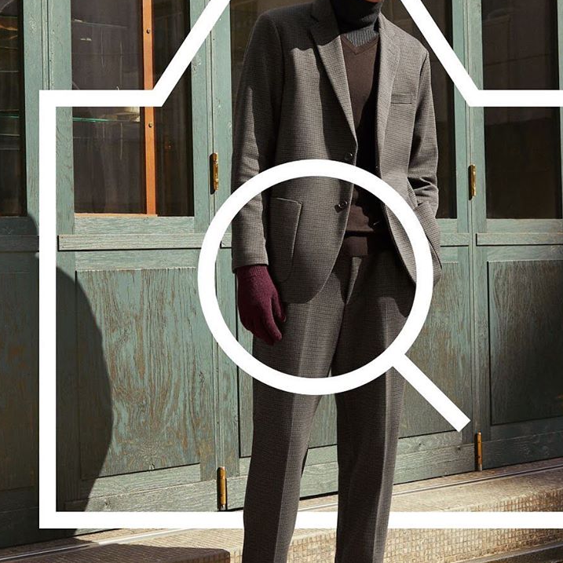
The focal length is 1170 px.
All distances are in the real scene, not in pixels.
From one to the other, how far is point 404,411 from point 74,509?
153 centimetres

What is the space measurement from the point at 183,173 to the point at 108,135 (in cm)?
32

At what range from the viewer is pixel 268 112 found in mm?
3373

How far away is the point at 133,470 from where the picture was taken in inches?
167

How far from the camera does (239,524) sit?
426 centimetres

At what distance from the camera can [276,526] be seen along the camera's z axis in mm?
3379

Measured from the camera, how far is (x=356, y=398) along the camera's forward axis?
3.45 m

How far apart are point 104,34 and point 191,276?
0.93 metres

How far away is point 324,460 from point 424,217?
1567 millimetres

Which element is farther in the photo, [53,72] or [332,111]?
[53,72]

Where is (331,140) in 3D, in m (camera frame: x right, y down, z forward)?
(0.14, -0.40, 3.36)

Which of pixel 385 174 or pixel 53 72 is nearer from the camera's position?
pixel 385 174

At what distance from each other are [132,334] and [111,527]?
0.68 metres

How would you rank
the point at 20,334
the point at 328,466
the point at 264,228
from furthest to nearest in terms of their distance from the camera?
the point at 328,466, the point at 20,334, the point at 264,228

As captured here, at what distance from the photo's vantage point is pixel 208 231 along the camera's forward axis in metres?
4.13

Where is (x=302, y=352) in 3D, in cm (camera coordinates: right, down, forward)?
(6, 20, 333)

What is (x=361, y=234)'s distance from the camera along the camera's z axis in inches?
133

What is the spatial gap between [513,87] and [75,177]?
7.21 ft

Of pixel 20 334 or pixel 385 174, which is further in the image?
pixel 20 334

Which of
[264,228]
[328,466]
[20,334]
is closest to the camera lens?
[264,228]

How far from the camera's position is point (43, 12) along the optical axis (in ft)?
13.3

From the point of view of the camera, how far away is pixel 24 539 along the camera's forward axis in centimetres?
403

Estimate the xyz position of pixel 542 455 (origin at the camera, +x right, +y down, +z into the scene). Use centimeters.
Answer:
(120, 81, 539)
